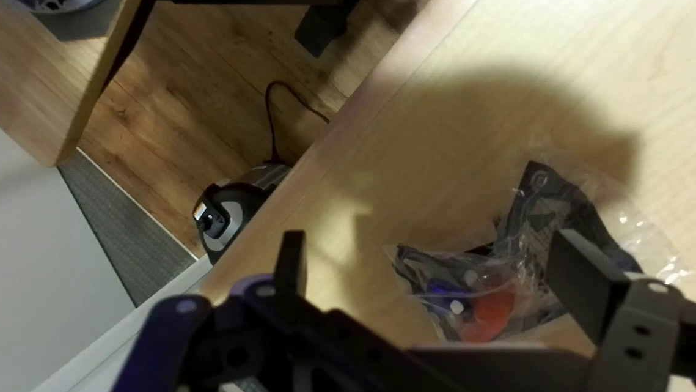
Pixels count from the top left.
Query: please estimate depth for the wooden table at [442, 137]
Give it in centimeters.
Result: 32.0
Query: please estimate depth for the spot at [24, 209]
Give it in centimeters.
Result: 148.2
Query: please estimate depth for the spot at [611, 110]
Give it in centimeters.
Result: 27.9
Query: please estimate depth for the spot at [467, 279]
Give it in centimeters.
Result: 31.5
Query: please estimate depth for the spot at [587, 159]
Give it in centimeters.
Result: 29.4
